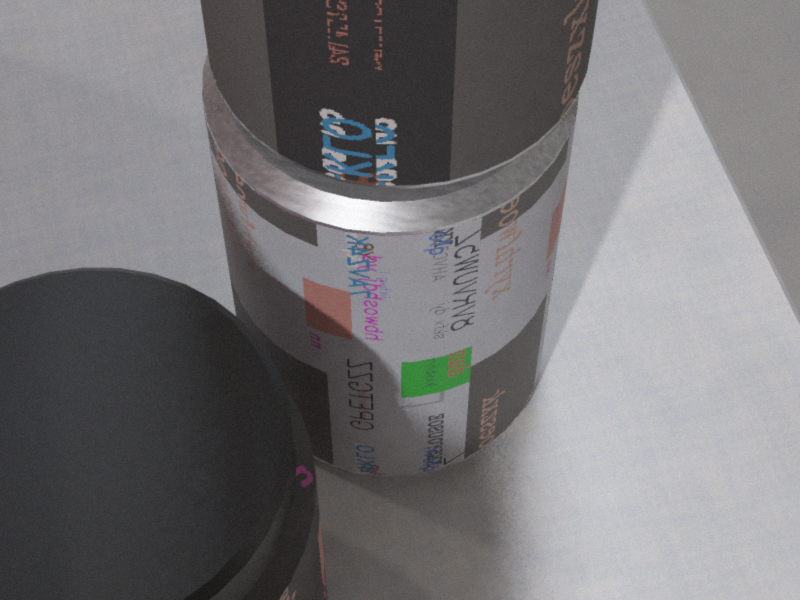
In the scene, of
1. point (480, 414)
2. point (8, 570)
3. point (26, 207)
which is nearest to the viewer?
point (8, 570)

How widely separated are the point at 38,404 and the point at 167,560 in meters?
0.04

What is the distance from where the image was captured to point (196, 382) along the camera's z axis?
0.30 meters

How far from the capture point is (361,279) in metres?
0.32

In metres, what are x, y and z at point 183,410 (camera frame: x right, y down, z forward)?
(-0.039, 0.020, 0.300)

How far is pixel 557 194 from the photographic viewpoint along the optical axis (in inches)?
13.16

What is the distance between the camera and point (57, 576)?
0.28 meters

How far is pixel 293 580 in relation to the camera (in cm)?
30.6

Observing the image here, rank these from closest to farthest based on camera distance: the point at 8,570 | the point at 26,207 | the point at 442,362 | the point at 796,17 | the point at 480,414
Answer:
the point at 8,570, the point at 442,362, the point at 480,414, the point at 26,207, the point at 796,17

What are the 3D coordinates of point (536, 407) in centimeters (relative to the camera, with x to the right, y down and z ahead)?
(3.3, 2.6, 41.0)

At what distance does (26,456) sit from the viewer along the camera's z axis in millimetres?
295

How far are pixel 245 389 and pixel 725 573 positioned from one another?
0.14 meters

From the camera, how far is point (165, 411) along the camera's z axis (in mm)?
300

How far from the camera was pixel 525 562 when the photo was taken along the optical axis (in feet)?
1.27

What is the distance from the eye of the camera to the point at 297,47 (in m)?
0.28

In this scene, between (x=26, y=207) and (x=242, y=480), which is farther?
(x=26, y=207)

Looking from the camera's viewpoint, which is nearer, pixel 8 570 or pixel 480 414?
pixel 8 570

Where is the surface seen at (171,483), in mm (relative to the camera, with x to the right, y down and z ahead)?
(-40, 32, 293)

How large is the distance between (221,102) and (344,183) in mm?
31

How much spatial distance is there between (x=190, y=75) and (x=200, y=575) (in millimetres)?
213

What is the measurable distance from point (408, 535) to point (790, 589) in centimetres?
8.9

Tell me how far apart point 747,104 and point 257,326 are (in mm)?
1280

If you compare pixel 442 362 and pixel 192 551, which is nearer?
pixel 192 551
